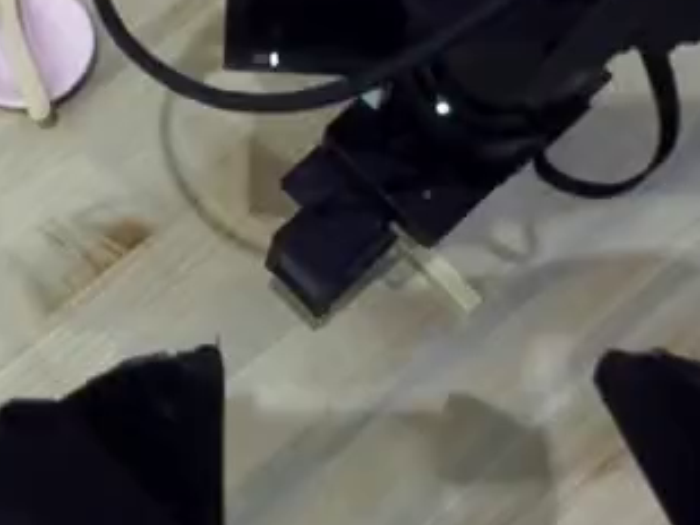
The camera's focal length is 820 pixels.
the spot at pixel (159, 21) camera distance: 488 millimeters
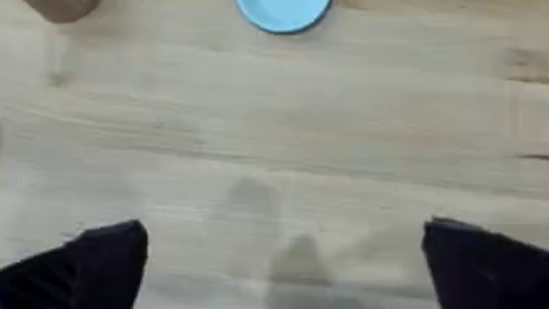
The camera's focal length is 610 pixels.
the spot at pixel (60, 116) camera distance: 510 millimeters
